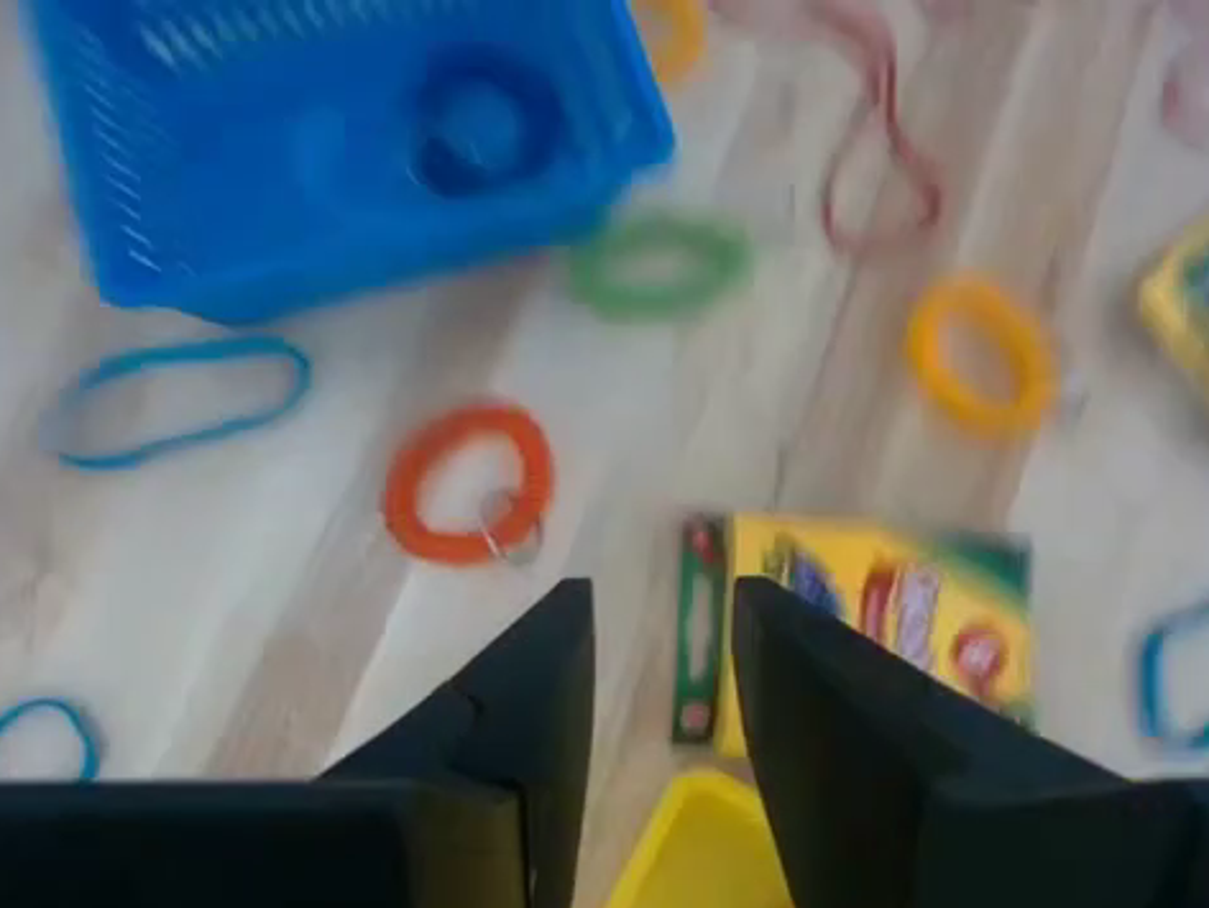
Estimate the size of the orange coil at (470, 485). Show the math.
True size ~ 5.4 cm
Edges: (390, 526), (548, 447)
Apparent size = sqrt((548 - 390)**2 + (526 - 447)**2) = 177 px
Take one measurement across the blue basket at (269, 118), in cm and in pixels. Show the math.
True size ~ 14.9 cm
Edges: (67, 162), (660, 162)
Apparent size = 660 - 67 = 593 px
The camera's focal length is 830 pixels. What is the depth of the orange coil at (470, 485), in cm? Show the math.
Depth = focal length * true size / apparent size = 830 * 5.4 / 177 = 25.3 cm
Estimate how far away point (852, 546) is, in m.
0.256
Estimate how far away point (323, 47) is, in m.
0.275
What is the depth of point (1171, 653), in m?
0.269
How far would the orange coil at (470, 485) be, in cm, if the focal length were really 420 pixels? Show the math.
Depth = focal length * true size / apparent size = 420 * 5.4 / 177 = 12.8 cm
